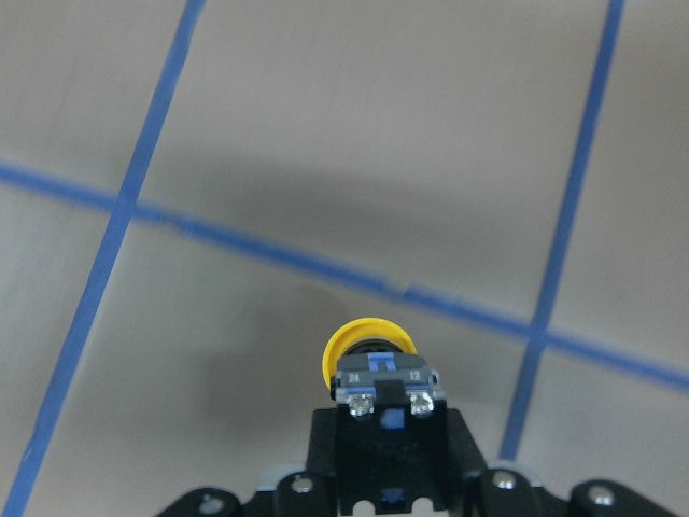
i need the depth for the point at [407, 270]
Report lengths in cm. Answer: Depth: 28.4 cm.
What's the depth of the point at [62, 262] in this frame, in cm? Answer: Maybe 26.8 cm.
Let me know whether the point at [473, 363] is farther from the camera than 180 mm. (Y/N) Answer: Y
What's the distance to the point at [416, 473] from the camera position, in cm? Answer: About 13.2 cm.
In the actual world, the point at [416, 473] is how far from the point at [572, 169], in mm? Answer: 233 mm
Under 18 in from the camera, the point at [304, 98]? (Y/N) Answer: Y
